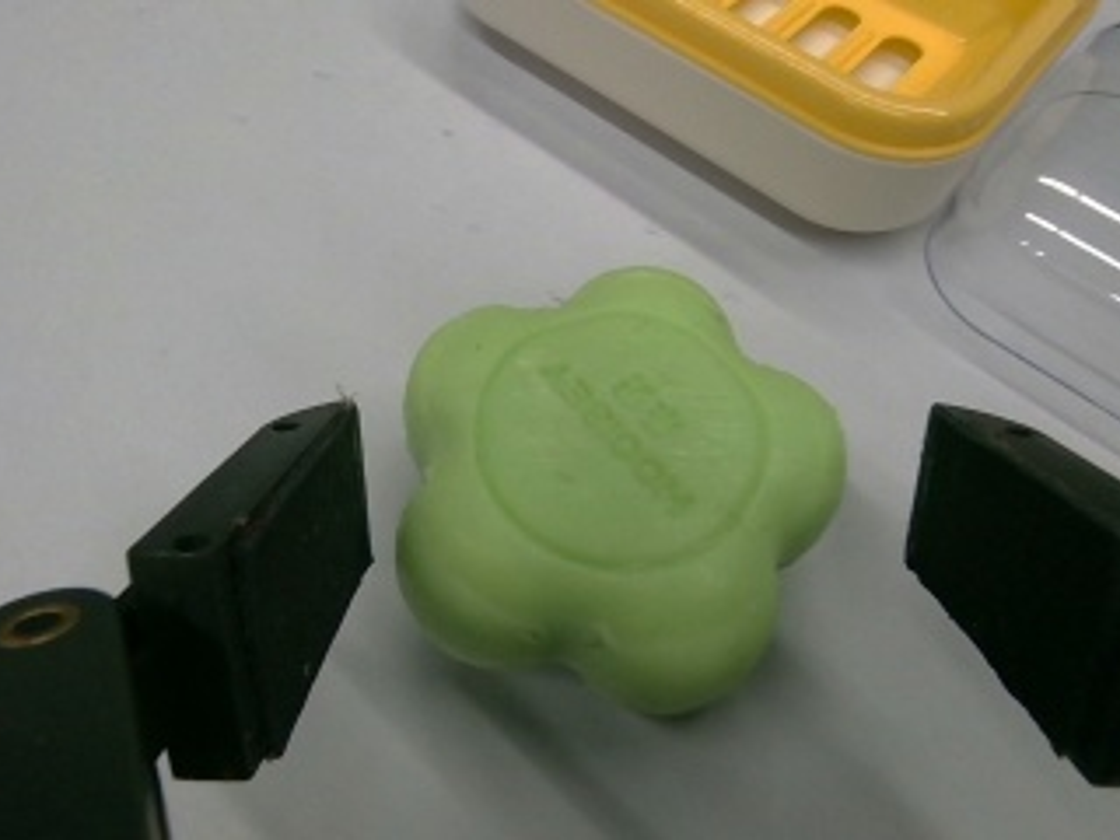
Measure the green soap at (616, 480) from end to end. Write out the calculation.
Actual size ≈ 5.8 cm
Edges: (409, 421), (816, 537)
Apparent size = √((816 − 409)² + (537 − 421)²) = 423 px
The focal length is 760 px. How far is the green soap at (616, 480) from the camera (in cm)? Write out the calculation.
Distance from the camera = focal length × actual size ÷ apparent size = 760 × 5.8 ÷ 423 = 10.4 cm
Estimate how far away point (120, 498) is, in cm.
12.9
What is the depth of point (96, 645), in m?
0.06
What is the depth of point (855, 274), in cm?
16.0
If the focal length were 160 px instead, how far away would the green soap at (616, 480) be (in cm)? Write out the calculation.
Distance from the camera = focal length × actual size ÷ apparent size = 160 × 5.8 ÷ 423 = 2.2 cm
